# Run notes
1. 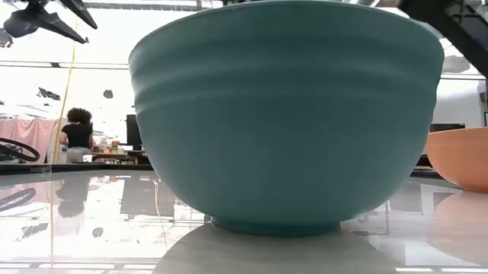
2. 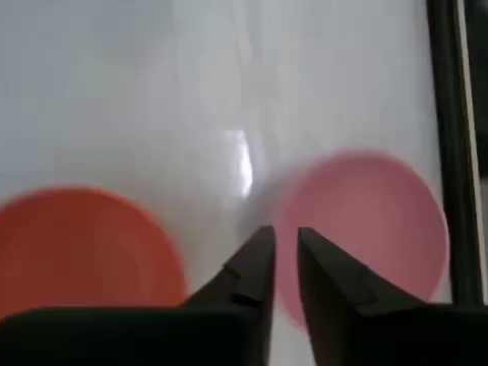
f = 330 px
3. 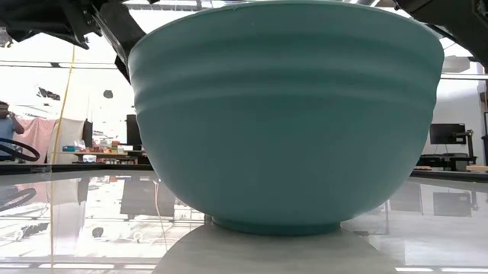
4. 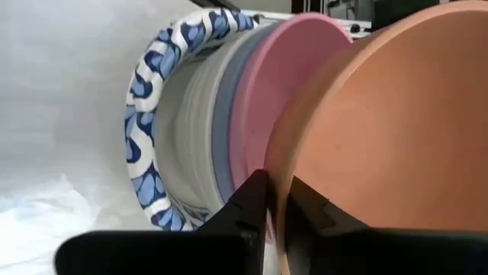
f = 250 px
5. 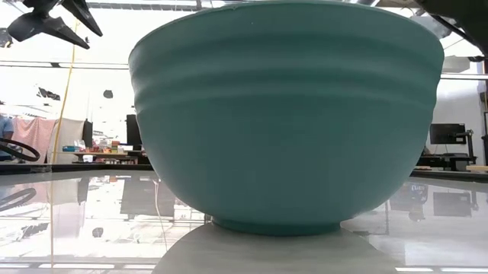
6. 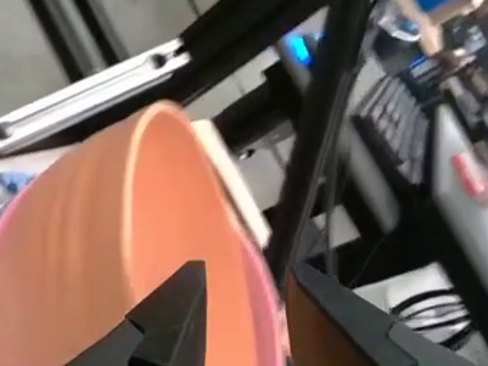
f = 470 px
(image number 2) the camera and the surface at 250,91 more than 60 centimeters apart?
Nope.
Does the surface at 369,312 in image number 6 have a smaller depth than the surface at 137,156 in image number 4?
Yep.
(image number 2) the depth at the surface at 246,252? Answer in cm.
8.2 centimeters.
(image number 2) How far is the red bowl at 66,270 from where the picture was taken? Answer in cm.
25.7 centimeters.
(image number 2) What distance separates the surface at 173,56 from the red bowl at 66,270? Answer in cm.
20.9 centimeters.
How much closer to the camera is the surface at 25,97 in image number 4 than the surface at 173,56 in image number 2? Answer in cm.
17.7 centimeters.
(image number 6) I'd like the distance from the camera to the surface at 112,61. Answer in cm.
39.2 centimeters.
